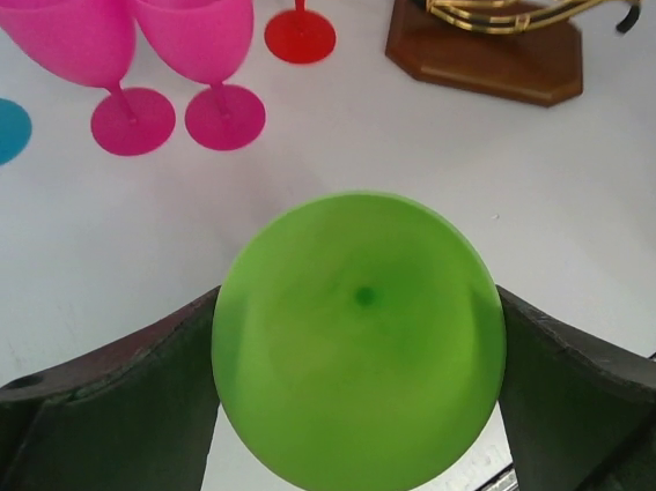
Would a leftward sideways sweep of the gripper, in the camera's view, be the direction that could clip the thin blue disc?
yes
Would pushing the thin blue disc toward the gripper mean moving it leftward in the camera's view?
no
